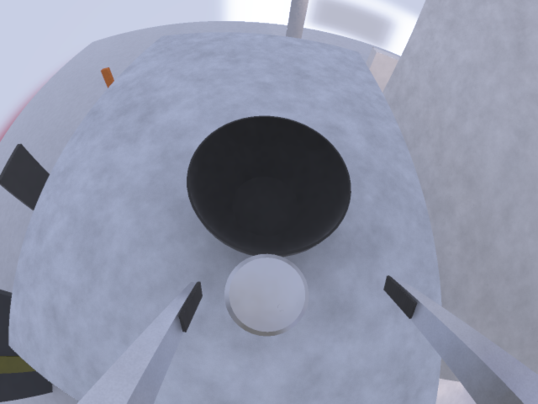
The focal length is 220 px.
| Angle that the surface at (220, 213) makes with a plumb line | 41° |
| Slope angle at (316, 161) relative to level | 66° |
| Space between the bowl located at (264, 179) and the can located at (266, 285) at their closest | 0.2 inches |
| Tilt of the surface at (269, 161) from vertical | 41° |
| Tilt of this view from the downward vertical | 28° |
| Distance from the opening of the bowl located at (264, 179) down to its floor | 3.3 inches |
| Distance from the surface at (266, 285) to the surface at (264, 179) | 8.1 inches |
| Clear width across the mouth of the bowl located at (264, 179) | 7.3 inches |
